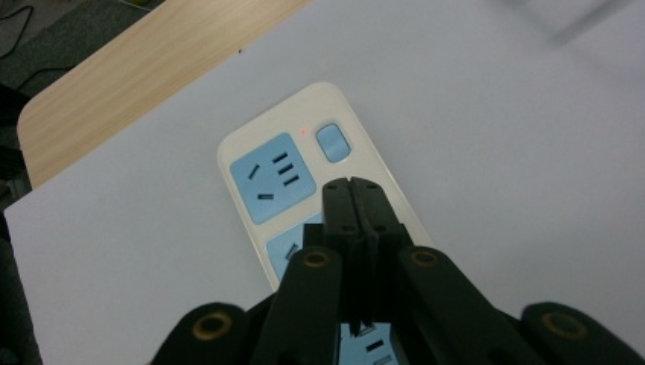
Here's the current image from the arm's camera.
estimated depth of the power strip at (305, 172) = 15.4 centimeters
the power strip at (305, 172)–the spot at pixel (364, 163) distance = 2.8 centimeters
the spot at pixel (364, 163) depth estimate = 14.9 centimeters
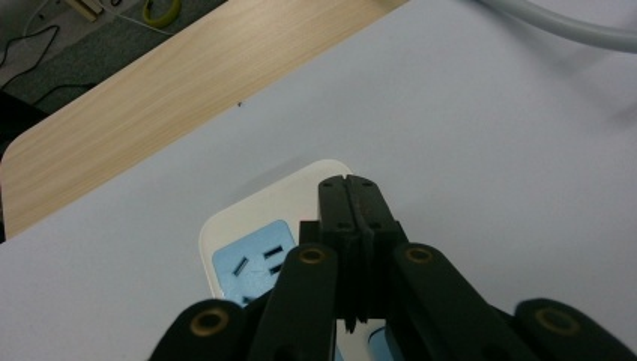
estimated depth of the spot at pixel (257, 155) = 17.4 centimeters
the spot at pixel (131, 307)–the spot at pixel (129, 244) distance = 3.3 centimeters
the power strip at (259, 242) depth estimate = 12.9 centimeters
